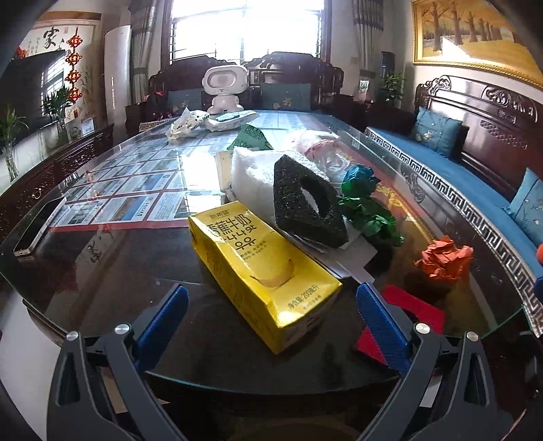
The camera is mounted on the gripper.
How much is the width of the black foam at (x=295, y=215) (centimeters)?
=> I'd put it at 7.0 cm.
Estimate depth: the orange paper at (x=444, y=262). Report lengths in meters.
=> Roughly 0.130 m from the viewpoint.
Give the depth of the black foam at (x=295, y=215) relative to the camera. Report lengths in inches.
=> I'd estimate 5.7 in.
